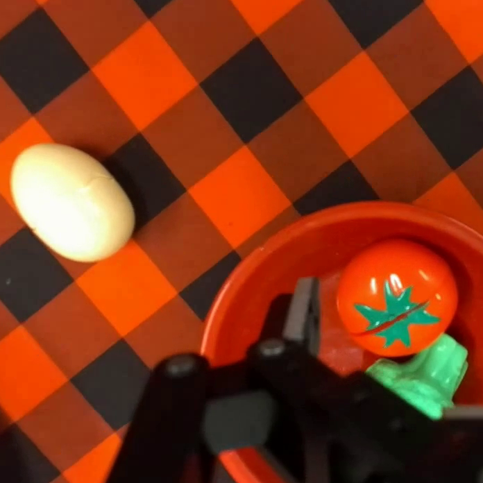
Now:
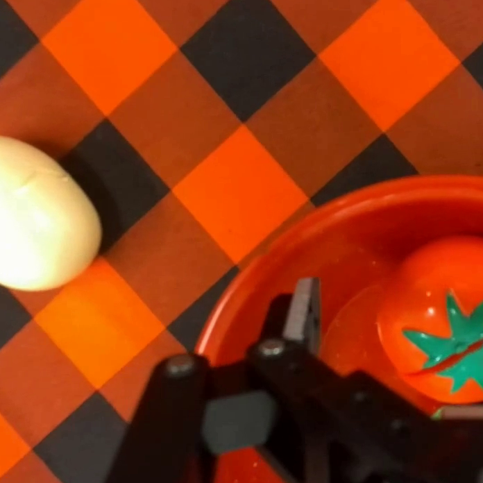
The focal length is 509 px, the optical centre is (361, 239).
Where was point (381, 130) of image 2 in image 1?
[348, 156]
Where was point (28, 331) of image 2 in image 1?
[70, 291]
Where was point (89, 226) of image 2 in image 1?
[128, 216]
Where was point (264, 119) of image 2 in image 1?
[261, 142]
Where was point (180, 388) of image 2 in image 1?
on the gripper
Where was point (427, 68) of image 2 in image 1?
[385, 113]
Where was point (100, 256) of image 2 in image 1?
[132, 237]
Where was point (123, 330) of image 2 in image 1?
[145, 294]
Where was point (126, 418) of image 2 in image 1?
[144, 360]
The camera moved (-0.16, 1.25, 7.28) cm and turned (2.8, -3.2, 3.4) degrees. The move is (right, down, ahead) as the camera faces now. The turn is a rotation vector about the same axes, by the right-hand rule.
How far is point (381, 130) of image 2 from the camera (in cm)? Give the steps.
Match in image 1: (348, 156)
Lens distortion: small
With the camera's turn undone = (348, 156) rotated by (-2.8, 3.2, -3.4) degrees = (372, 181)
Shift in y = 181 - 130 = 51 px
Pixels from centre = 181 - 239 = -58 px
Depth = (focal length · move down - pixels from centre · move ahead) / shift = (509 · 1.25 - (-58) · 7.28) / 51 = (636.25 - (-422.24)) / 51 = 1058.49 / 51 = 20.8 cm
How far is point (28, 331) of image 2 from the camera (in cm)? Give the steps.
Match in image 1: (70, 291)
Lens distortion: small
With the camera's turn undone = (70, 291) rotated by (-2.8, 3.2, -3.4) degrees = (109, 330)
Shift in x = 109 - 28 = 81 px
Pixels from centre = 109 - 361 = -252 px
Depth = (focal length · move right - pixels from centre · move ahead) / shift = (509 · (-0.16) - (-252) · 7.28) / 81 = (-81.44 - (-1834.56)) / 81 = 1753.12 / 81 = 21.6 cm
